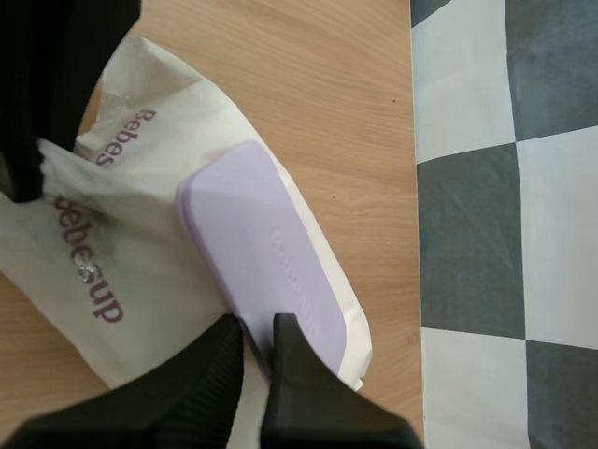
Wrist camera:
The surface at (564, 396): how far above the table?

about 10.9 cm

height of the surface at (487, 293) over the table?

about 5.8 cm

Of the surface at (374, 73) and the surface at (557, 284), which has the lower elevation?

the surface at (374, 73)

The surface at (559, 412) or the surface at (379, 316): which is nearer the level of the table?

the surface at (379, 316)

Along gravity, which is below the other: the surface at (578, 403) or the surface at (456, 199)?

the surface at (456, 199)

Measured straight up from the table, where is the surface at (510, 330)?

about 7.5 cm

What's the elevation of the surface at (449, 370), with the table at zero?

about 2.5 cm

